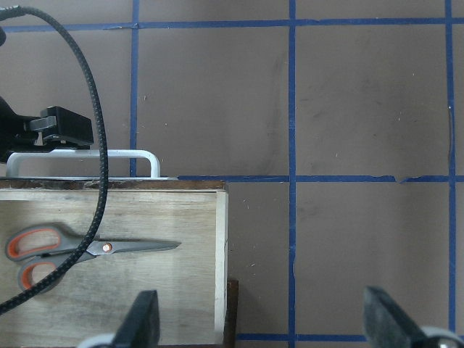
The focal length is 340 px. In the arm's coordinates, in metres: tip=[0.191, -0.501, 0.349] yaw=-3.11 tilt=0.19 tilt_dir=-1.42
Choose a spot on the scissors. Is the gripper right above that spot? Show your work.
Scissors: pixel (46, 243)
Spot straight below the gripper: (249, 232)
Offset right in the image: about -0.238 m
Offset up in the image: about 0.004 m
Image right, in the arm's axes = (cos(yaw), sin(yaw)) = (cos(-3.11), sin(-3.11)) = (-1.000, -0.032)
Image up, in the arm's axes = (-sin(yaw), cos(yaw)) = (0.032, -1.000)
Move = offset right * image right + offset up * image up = -0.238 * (-1.000, -0.032) + 0.004 * (0.032, -1.000) = (0.238, 0.004) m
New position = tip + move = (0.191, -0.501) + (0.238, 0.004) = (0.429, -0.497) m
Length of the move = sqrt(0.238^2 + 0.004^2) = 0.238 m
Lined up (within 0.02 m)? 0.238 >= 0.02, so no
